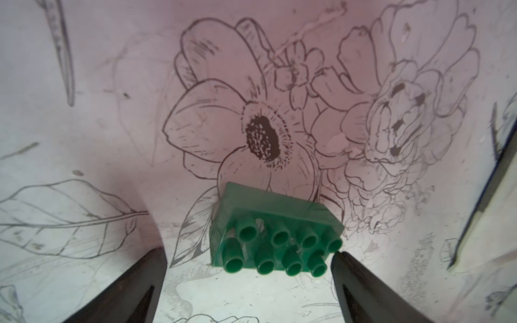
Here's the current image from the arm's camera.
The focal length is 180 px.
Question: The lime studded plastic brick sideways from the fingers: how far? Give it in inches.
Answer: 0.4 inches right.

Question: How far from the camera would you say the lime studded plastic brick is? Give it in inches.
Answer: About 3.1 inches.

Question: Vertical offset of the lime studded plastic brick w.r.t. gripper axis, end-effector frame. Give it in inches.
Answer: 1.0 inches up.

